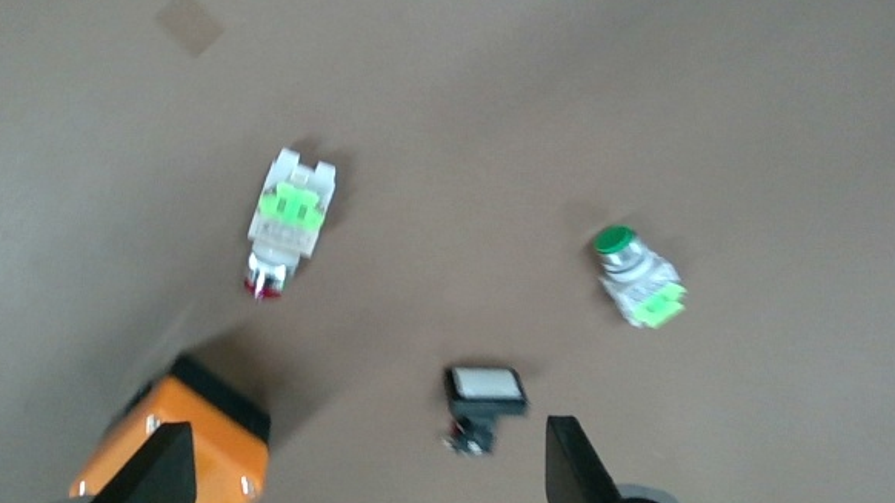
Lining my fingers up with the orange block at column 225, row 456 takes a sideways move of 91 mm to the left.
In this camera frame, the fingers aim at the orange block at column 225, row 456 once they move down.
The orange block at column 225, row 456 lies ahead of the gripper tips, along the gripper axis, by 150 mm.
